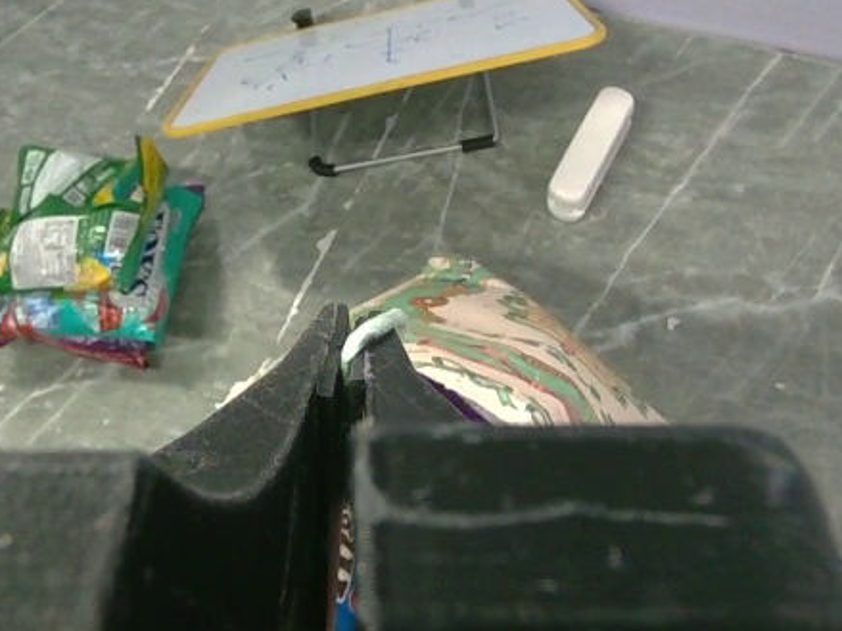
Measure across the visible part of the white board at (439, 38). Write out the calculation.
Actual size ≈ 29.8 cm
Edge pixels: (187, 95), (584, 6)
Size in pixels = √((584 − 187)² + (95 − 6)²) = 407 px
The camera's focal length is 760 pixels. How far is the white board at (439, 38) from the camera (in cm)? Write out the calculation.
Depth = focal length × actual size ÷ size in pixels = 760 × 29.8 ÷ 407 = 55.6 cm
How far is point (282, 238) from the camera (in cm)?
60.5
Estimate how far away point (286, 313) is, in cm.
57.5
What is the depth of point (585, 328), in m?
0.529
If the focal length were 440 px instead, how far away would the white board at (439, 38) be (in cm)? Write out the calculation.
Depth = focal length × actual size ÷ size in pixels = 440 × 29.8 ÷ 407 = 32.2 cm
